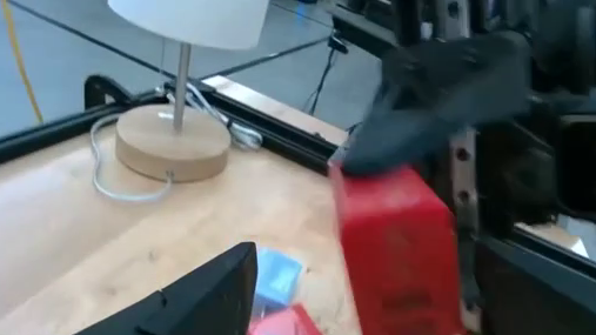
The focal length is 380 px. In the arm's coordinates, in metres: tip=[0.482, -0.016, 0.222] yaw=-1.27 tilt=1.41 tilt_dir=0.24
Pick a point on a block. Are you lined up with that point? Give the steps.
Block: pixel (399, 260)
Spot straight below the gripper: (364, 253)
Error right in the picture: about 0.005 m
Error up in the picture: about -0.012 m
Picture right, in the arm's axes = (cos(yaw), sin(yaw)) = (cos(-1.27), sin(-1.27)) = (0.296, -0.955)
Picture up, in the arm's axes = (-sin(yaw), cos(yaw)) = (0.955, 0.296)
Move = error right * picture right + error up * picture up = 0.005 * (0.296, -0.955) + (-0.012) * (0.955, 0.296) = (-0.010, -0.008) m
Goal = tip + move = (0.482, -0.016) + (-0.010, -0.008) = (0.472, -0.024) m
Distance to move = sqrt((-0.010)^2 + (-0.008)^2) = 0.013 m
Lined up (within 0.02 m)? 0.013 < 0.02, so yes
